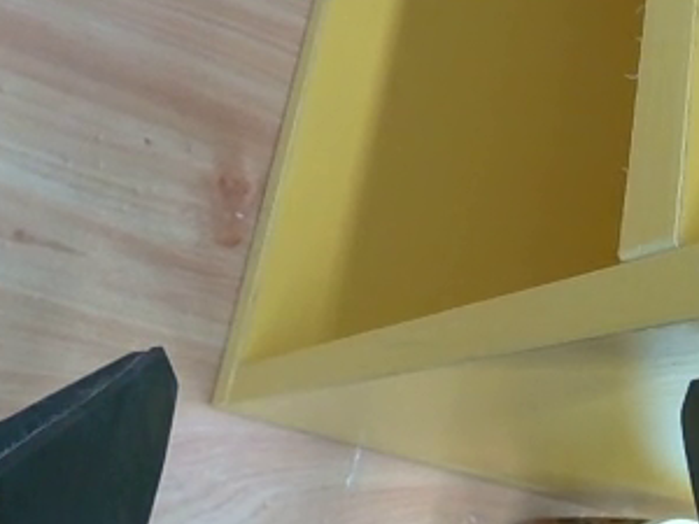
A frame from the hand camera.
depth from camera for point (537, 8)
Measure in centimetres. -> approx. 38.8 centimetres
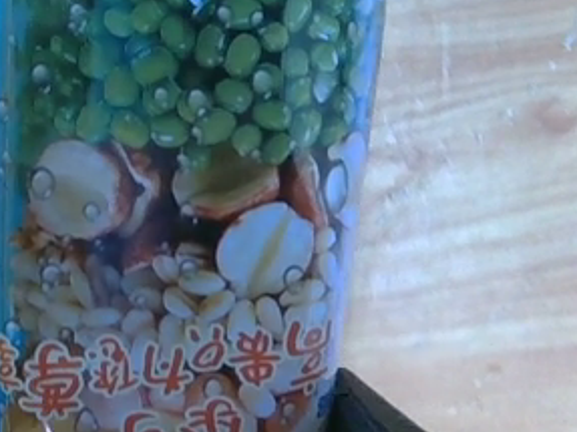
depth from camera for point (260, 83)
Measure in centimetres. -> approx. 10.0 centimetres
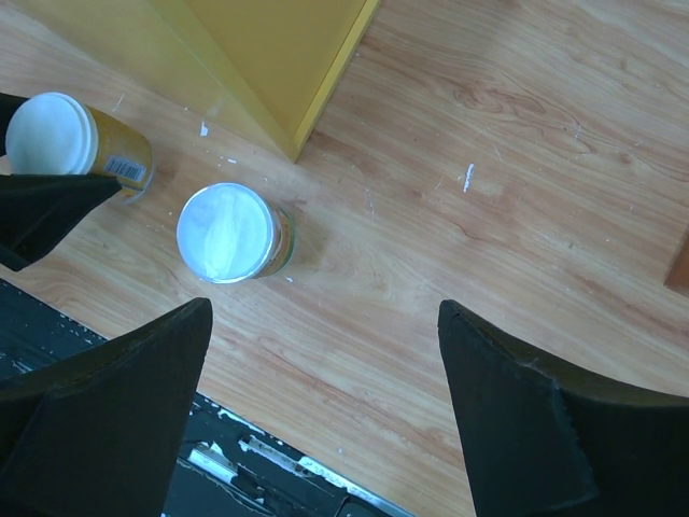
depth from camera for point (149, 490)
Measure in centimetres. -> approx. 10.5 centimetres
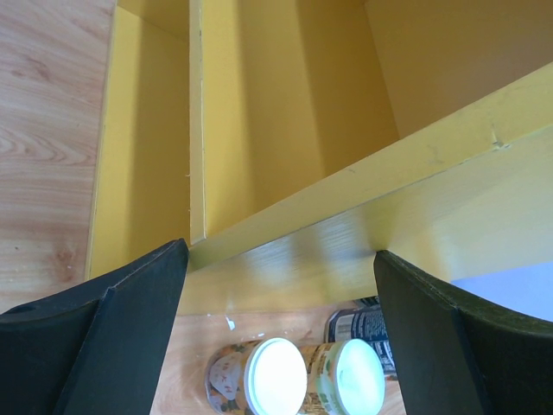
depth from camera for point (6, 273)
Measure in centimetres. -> approx. 24.2 centimetres
